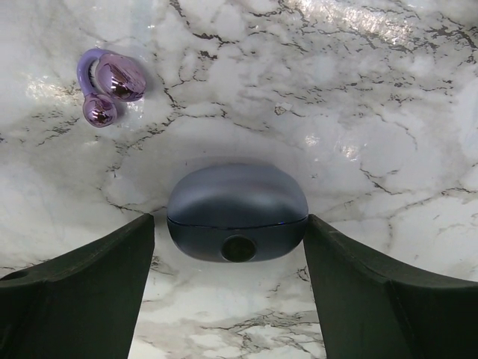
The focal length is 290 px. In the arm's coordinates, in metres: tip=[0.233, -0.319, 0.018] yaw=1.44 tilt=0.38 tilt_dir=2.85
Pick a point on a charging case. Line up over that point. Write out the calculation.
Charging case: at (233, 212)
Spot straight below the gripper: (228, 219)
Offset right in the image ≈ 0.001 m
Offset up in the image ≈ 0.020 m
Image right, in the arm's axes = (cos(yaw), sin(yaw)) = (cos(1.44), sin(1.44)) = (0.130, 0.991)
Image up, in the arm's axes = (-sin(yaw), cos(yaw)) = (-0.991, 0.130)
Move = offset right × image right + offset up × image up = 0.001 × (0.130, 0.991) + 0.020 × (-0.991, 0.130) = (-0.020, 0.004) m
New position = tip + move = (0.233, -0.319) + (-0.020, 0.004) = (0.213, -0.315) m
Length of the move = √((-0.020)² + 0.004²) = 0.02040 m
Lined up before moving (within 0.02 m)? 0.02040 ≥ 0.02, so no
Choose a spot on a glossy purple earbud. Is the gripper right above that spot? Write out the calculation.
Glossy purple earbud: at (118, 76)
Spot straight below the gripper: (228, 219)
Offset right in the image ≈ -0.039 m
Offset up in the image ≈ 0.072 m
Image right, in the arm's axes = (cos(yaw), sin(yaw)) = (cos(1.44), sin(1.44)) = (0.130, 0.991)
Image up, in the arm's axes = (-sin(yaw), cos(yaw)) = (-0.991, 0.130)
Move = offset right × image right + offset up × image up = -0.039 × (0.130, 0.991) + 0.072 × (-0.991, 0.130) = (-0.076, -0.029) m
New position = tip + move = (0.233, -0.319) + (-0.076, -0.029) = (0.157, -0.348) m
Length of the move = √((-0.076)² + (-0.029)²) = 0.081 m
Lined up (within 0.02 m)? 0.081 ≥ 0.02, so no
